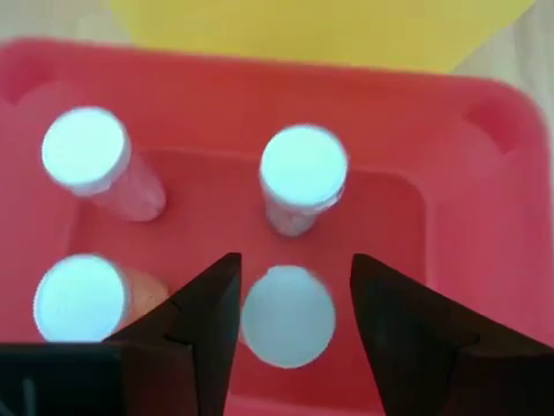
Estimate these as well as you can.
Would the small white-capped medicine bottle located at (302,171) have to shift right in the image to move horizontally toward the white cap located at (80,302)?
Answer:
no
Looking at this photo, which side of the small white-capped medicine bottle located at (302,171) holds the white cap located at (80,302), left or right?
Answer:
left
